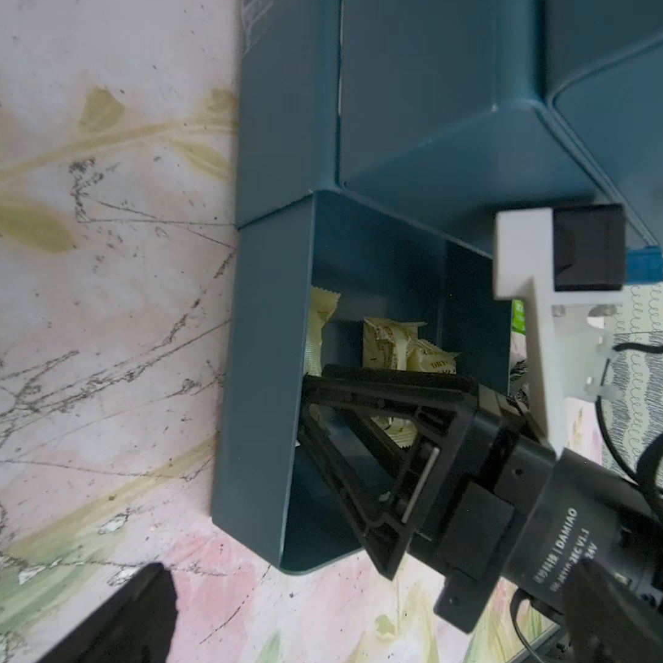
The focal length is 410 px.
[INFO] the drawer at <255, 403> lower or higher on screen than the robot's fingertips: higher
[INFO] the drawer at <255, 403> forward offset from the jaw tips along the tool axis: 0.08 metres
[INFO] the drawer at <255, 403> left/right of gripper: left
